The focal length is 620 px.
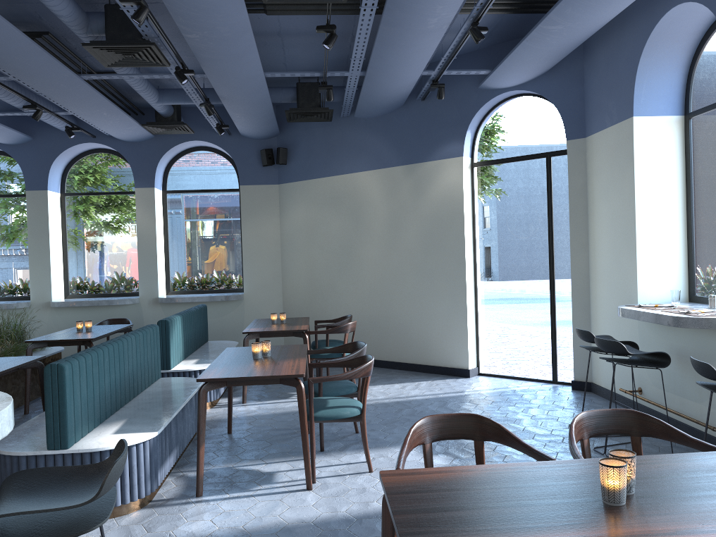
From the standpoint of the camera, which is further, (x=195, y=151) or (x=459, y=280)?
(x=195, y=151)

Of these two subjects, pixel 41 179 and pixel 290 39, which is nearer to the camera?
pixel 290 39

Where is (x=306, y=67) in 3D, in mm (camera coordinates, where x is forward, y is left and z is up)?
(7807, 639, 2514)

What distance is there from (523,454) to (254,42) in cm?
413

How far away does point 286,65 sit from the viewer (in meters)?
7.72

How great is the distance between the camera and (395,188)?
8223mm

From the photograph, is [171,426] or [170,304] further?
[170,304]

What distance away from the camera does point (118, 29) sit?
549 cm

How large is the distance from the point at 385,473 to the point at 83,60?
6855mm

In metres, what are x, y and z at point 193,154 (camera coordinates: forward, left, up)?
(10.10, 2.66, 1.84)

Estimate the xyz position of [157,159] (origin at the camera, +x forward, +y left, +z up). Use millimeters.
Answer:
(9577, 3072, 1668)

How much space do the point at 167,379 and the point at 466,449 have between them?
108 inches

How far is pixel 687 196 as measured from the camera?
5616 mm

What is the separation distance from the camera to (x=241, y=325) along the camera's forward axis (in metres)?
9.71

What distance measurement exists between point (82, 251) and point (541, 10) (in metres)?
7.68

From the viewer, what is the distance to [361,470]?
14.5ft

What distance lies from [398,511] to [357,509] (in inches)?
80.2

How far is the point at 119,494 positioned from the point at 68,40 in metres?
5.03

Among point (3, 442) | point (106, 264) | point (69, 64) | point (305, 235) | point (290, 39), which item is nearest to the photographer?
point (3, 442)

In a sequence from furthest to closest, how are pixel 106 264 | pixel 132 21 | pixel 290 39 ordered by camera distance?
pixel 106 264
pixel 290 39
pixel 132 21

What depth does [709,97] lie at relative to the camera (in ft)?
17.4

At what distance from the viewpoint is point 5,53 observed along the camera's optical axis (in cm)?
545

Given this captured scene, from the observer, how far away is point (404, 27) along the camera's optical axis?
5.17m
